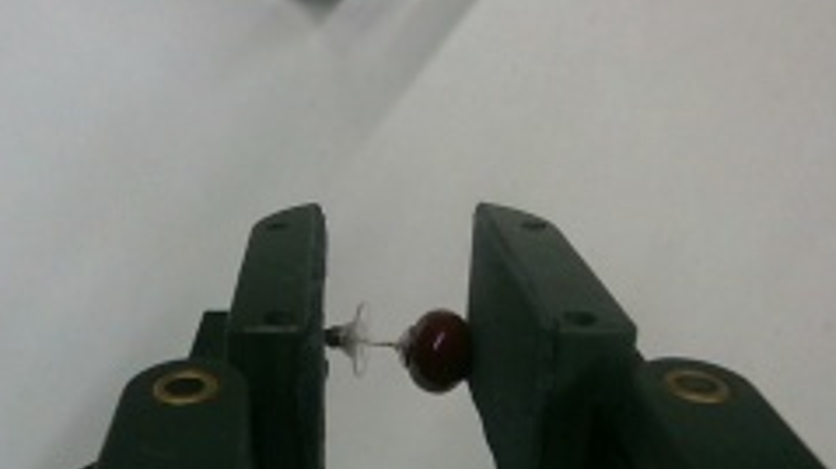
Distance of the dark red bead at column 435, row 341 from the lens (m)? Tell me briefly. Answer: About 0.108 meters from the camera.
Quick check: width of the dark red bead at column 435, row 341 (m)? Tell me briefly. Answer: My estimate is 0.011 meters.
